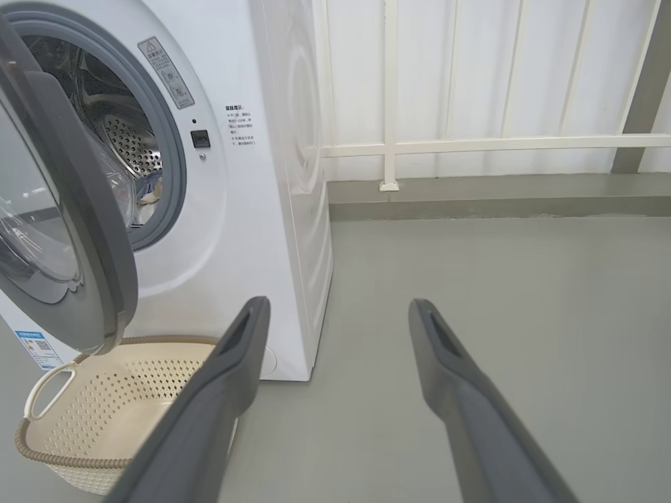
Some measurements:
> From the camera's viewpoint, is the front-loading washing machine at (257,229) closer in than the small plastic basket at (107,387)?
yes
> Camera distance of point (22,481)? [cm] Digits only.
51.8
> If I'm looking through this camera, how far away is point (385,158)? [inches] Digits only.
49.4
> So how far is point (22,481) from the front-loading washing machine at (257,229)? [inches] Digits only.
21.6
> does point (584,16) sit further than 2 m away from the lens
no
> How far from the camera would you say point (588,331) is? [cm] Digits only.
70.9
